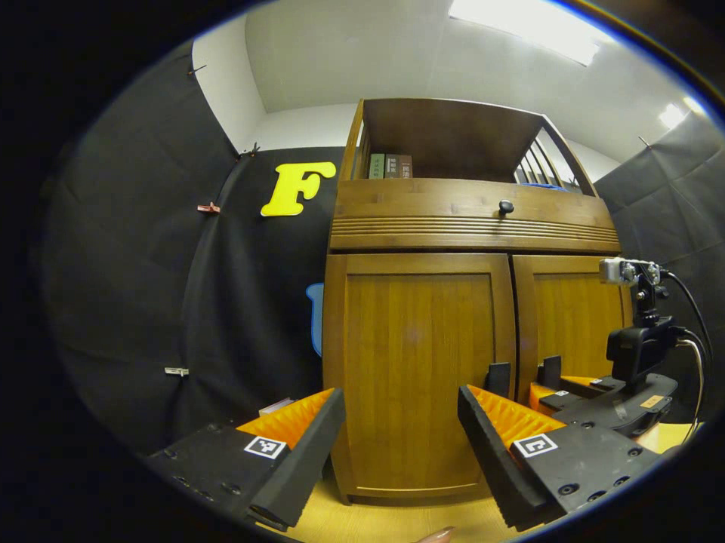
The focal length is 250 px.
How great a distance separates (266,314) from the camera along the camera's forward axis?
0.773 metres

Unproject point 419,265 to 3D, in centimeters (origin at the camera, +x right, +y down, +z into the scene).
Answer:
(8.1, -0.9, 33.7)

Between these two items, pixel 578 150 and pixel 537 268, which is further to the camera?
pixel 578 150

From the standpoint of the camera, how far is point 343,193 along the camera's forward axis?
1.335 ft

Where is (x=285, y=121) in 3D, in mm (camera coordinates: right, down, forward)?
(-739, -1470, 1655)

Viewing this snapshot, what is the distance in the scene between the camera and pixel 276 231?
0.863 meters

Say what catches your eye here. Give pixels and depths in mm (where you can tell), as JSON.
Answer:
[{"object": "pale wooden floor", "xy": [371, 520]}, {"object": "double-door shoe cabinet", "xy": [473, 302], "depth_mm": 315}, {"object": "small dark knob", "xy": [505, 206], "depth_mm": 327}]

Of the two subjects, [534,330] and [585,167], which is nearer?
[534,330]

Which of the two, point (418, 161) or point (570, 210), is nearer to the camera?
point (570, 210)

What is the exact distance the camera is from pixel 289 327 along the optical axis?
0.766m

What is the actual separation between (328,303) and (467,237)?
0.236m

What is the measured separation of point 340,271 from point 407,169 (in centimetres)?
50.7

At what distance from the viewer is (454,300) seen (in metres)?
0.321

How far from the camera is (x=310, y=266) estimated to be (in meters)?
0.829

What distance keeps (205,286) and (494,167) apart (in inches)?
48.15

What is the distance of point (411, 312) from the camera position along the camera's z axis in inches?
12.82

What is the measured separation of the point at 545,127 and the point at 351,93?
1781 millimetres

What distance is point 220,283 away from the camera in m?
0.785
